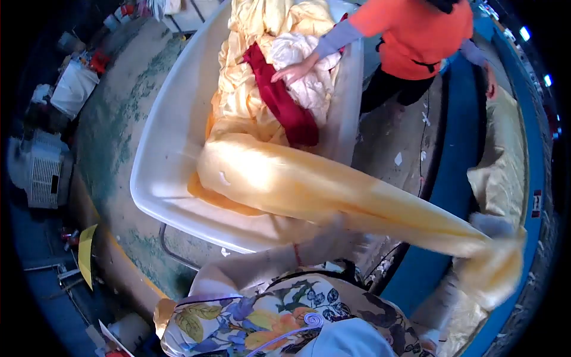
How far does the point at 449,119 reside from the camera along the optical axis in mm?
1109

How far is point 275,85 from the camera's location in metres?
0.713

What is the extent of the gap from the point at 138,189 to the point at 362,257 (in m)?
1.519

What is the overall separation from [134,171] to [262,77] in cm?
70.6

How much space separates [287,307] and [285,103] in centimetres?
67.1

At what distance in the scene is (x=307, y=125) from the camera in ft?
2.278

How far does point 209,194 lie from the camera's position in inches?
34.33

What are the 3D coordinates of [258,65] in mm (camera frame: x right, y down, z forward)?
(-149, -556, 799)

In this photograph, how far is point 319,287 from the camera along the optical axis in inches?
9.11

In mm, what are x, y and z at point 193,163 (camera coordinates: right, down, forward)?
(-480, -59, 850)

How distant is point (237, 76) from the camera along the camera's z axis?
79.8 cm

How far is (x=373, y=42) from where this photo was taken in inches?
25.89

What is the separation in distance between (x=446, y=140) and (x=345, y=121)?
1.322 m

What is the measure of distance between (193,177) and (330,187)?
30.63 inches

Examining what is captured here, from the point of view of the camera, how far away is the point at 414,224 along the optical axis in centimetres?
21.5

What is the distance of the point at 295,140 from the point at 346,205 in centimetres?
43.5

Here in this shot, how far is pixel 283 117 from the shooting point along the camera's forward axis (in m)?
0.670

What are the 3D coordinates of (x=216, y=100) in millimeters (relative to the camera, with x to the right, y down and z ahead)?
(-385, -404, 877)
